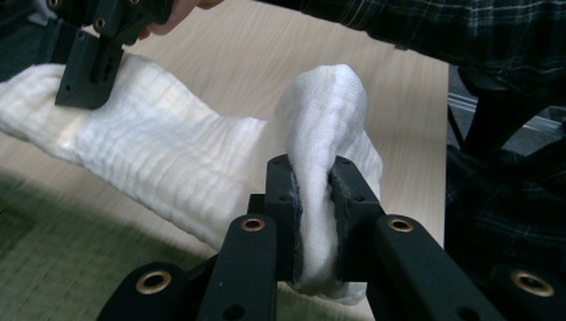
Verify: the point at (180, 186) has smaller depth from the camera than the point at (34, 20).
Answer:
yes
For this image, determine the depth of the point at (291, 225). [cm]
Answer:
7.8 cm
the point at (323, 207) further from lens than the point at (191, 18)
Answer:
no
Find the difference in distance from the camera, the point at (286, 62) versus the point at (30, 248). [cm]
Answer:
18.9 cm
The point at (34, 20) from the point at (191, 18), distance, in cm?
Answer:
163.8 cm
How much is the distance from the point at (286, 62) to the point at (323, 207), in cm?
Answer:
41.3 cm
